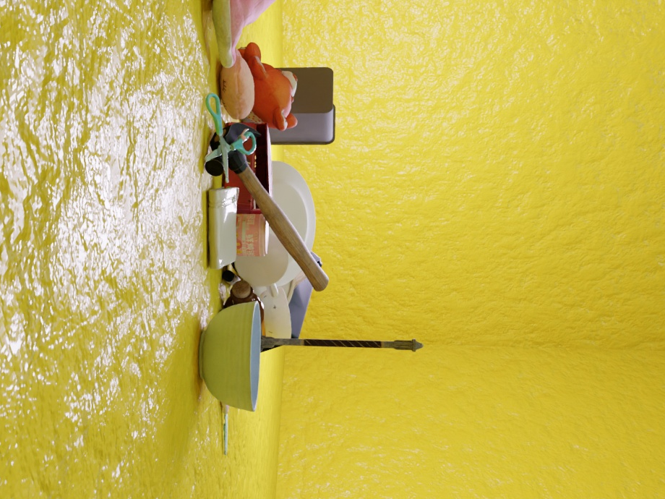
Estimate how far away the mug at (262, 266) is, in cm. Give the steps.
Endpoints: (270, 229), (259, 294)
True size ≈ 11.3 cm
Size in the image = √((270 - 259)² + (294 - 229)²) = 66 px
Focal length ≈ 660 px
Distance = focal length · true size / size in the image = 660 · 11.3 / 66 = 113.0 cm
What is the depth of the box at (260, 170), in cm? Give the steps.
Endpoints: (249, 122), (249, 214)
True size ≈ 15.8 cm
Size in the image = 214 - 122 = 92 px
Distance = focal length · true size / size in the image = 660 · 15.8 / 92 = 113.3 cm
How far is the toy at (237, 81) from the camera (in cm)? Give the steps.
Endpoints: (236, 50), (239, 120)
True size ≈ 10.9 cm
Size in the image = √((239 - 236)² + (120 - 50)²) = 70 px
Distance = focal length · true size / size in the image = 660 · 10.9 / 70 = 102.8 cm
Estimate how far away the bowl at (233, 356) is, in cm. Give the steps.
Endpoints: (234, 304), (230, 406)
True size ≈ 13.8 cm
Size in the image = √((234 - 230)² + (406 - 304)²) = 102 px
Distance = focal length · true size / size in the image = 660 · 13.8 / 102 = 89.3 cm
